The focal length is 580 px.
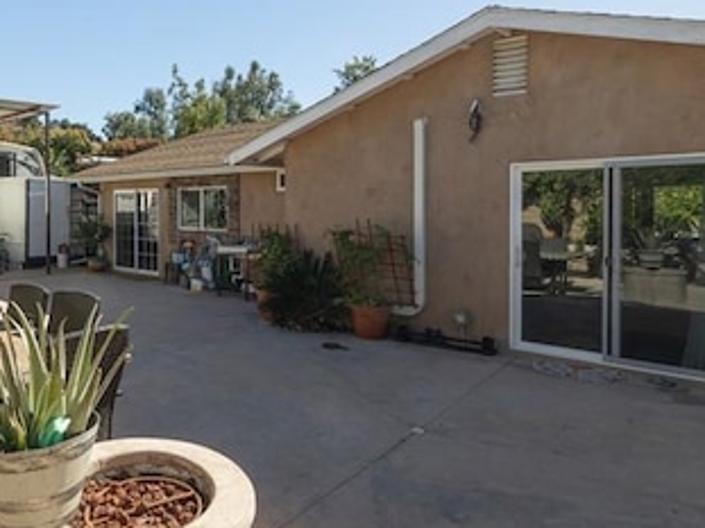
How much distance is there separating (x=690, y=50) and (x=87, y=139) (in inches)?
860

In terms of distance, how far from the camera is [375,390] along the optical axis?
6214 mm

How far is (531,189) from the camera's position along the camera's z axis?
300 inches

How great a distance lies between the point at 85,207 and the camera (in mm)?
15218

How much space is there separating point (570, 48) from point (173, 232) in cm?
864

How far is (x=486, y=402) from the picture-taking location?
6124 mm

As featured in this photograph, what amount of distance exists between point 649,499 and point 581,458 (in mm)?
575

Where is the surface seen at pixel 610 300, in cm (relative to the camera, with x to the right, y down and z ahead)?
(264, 31, 733)

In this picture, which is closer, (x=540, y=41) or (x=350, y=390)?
(x=350, y=390)

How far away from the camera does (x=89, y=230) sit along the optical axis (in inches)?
543

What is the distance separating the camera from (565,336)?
7701 mm

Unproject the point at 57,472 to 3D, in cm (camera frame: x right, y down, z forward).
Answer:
(-110, 78, 208)

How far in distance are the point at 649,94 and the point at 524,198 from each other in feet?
5.40

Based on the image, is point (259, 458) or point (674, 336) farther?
point (674, 336)

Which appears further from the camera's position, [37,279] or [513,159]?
[37,279]

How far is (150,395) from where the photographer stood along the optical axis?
548cm

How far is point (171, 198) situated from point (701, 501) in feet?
34.4

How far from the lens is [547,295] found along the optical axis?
25.5 ft

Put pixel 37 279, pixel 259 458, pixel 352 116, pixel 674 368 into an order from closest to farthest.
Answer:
pixel 259 458, pixel 674 368, pixel 352 116, pixel 37 279

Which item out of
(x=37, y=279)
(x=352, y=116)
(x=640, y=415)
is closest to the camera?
(x=640, y=415)

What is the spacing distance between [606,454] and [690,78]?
391 cm

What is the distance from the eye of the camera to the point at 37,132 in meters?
21.0

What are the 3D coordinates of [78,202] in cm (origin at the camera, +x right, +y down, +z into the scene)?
(-804, -174, 1557)
